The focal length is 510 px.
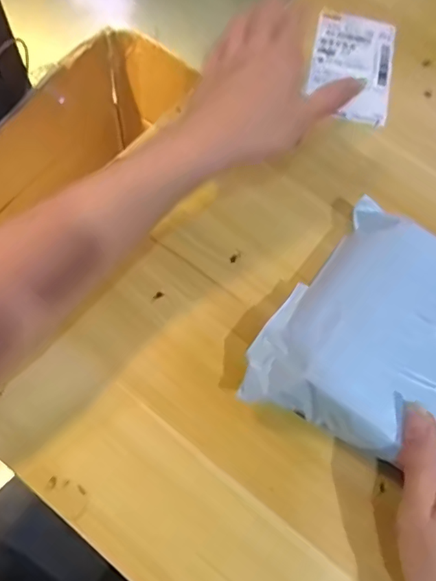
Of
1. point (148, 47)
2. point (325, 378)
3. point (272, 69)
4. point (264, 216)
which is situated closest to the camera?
point (325, 378)

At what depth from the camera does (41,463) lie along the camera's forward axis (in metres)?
0.332

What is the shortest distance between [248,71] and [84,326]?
217mm

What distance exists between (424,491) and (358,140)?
30.5 centimetres

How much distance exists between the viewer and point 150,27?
64.62 inches

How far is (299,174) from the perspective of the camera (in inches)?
17.30

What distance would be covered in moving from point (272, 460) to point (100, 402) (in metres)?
0.125

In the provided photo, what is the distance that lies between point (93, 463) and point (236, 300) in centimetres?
15.7

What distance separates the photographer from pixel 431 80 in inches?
19.51

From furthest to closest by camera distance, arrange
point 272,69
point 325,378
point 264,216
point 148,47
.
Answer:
point 148,47 → point 264,216 → point 272,69 → point 325,378

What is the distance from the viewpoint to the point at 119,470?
0.333 m

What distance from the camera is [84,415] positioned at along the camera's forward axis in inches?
13.63

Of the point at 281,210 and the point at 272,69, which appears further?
the point at 281,210

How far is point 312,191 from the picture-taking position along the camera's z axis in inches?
17.12

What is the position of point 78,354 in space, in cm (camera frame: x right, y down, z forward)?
(-10.3, 4.7, 37.1)

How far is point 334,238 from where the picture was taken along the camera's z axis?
416mm

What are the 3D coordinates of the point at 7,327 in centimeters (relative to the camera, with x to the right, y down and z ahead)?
(-12.7, 2.2, 30.4)

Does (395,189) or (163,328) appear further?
(395,189)

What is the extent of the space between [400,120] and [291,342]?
0.864 feet

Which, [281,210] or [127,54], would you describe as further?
[127,54]

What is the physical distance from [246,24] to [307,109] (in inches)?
3.87

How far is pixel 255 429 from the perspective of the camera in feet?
1.141

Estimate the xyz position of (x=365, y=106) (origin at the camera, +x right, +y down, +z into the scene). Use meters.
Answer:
(0.136, -0.169, 0.475)
